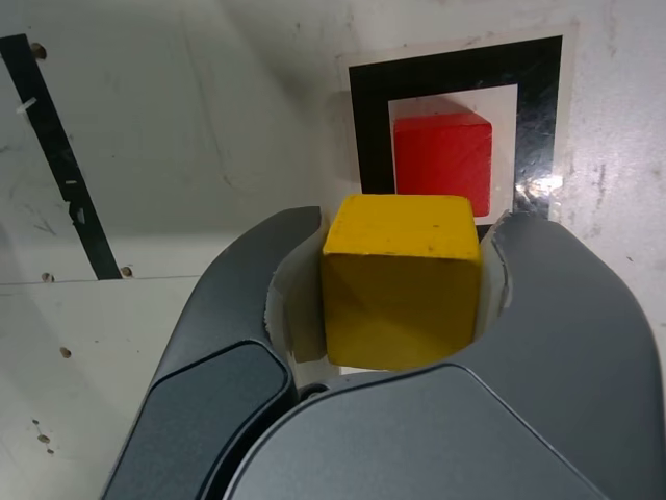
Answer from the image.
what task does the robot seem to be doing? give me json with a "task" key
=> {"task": "moving a yellow block, possibly to stack it on the red block"}
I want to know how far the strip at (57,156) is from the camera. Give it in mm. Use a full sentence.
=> Looking through the camera, the strip at (57,156) is about 245 millimetres away.
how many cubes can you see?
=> two cubes
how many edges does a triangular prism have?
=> nine edges
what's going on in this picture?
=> a dark grey gripper is holding a yellow block over a scuffed, pale surface, with a red block sitting inside a black square outline.
